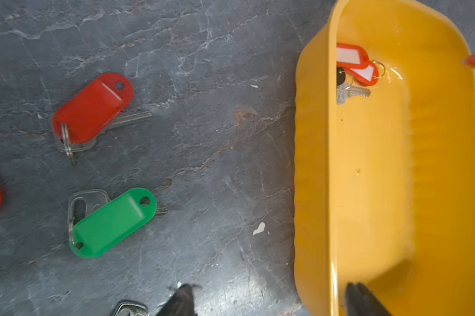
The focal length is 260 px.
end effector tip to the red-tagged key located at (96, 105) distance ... 5.6 in.
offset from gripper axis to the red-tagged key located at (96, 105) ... Left 4.2 in, then up 1.5 in.
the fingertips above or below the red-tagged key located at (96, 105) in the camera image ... Below.
